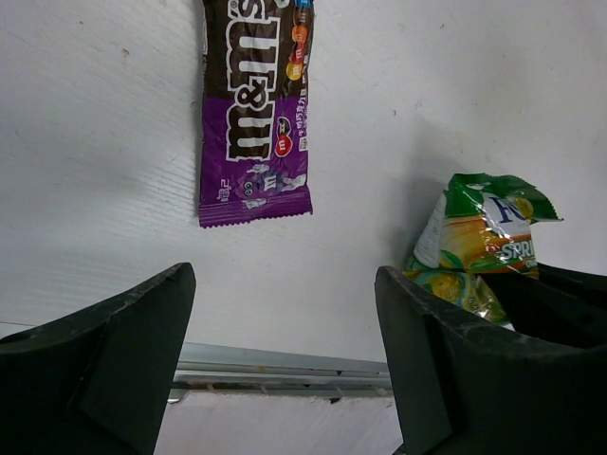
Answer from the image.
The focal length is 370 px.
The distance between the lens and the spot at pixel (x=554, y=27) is 26.7 cm.
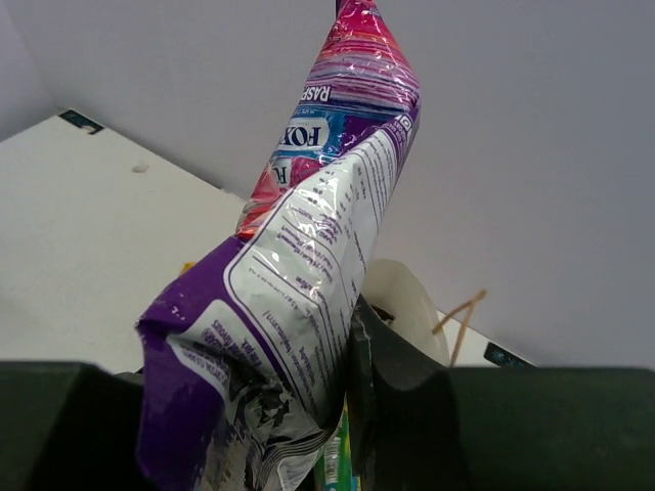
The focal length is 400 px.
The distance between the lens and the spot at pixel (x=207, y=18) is 53.9 cm.
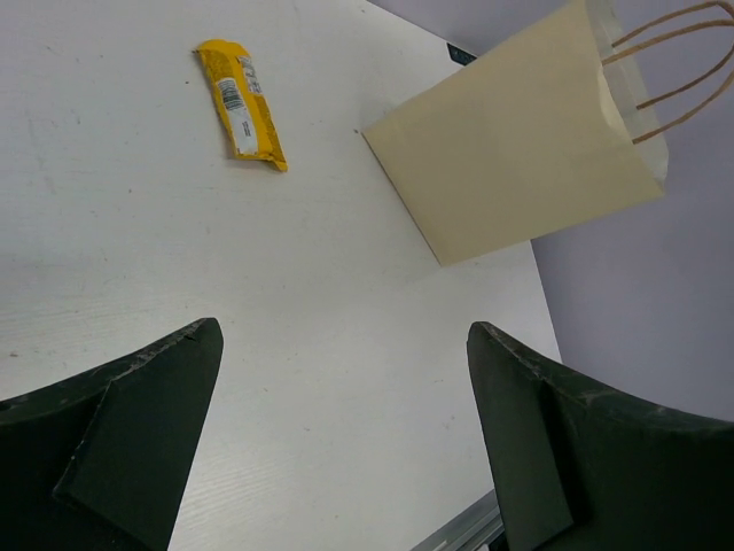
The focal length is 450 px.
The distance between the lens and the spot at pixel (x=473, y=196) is 52.7 cm.
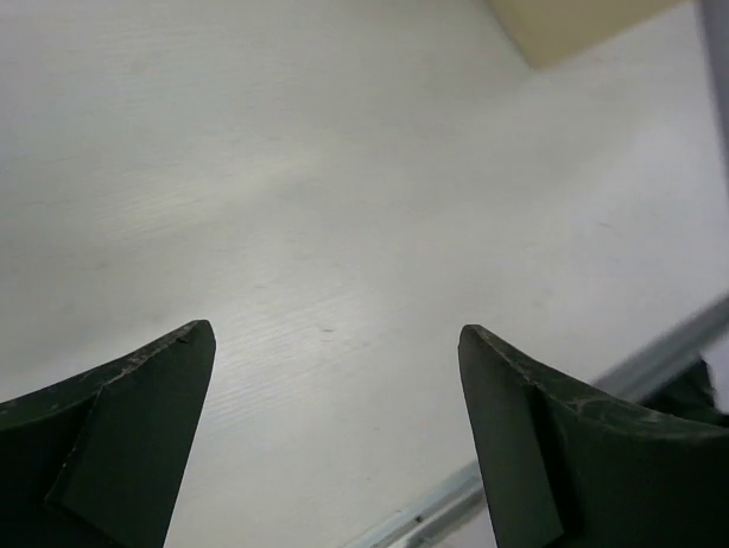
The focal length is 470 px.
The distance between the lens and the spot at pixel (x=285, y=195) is 31.6 cm.
